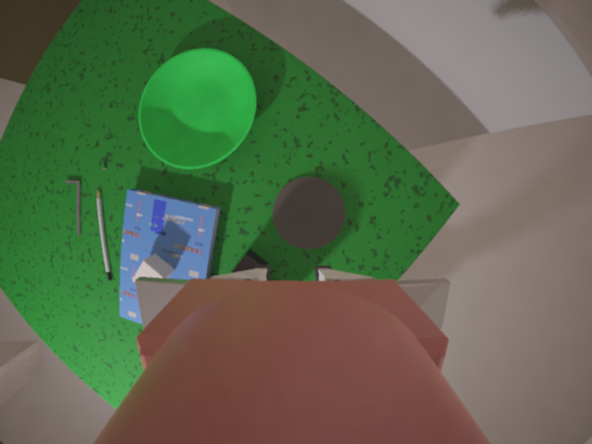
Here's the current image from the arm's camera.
- the hex key at (78,202) depth from viewpoint: 37.5 cm
- measured depth of point (14,289): 40.8 cm
- the coaster at (309,213) distance to camera: 37.7 cm
- straight-line distance the block at (250,262) to the cube at (154,268): 12.3 cm
- depth at the cube at (154,268): 33.6 cm
- the block at (250,262) observed depth: 35.8 cm
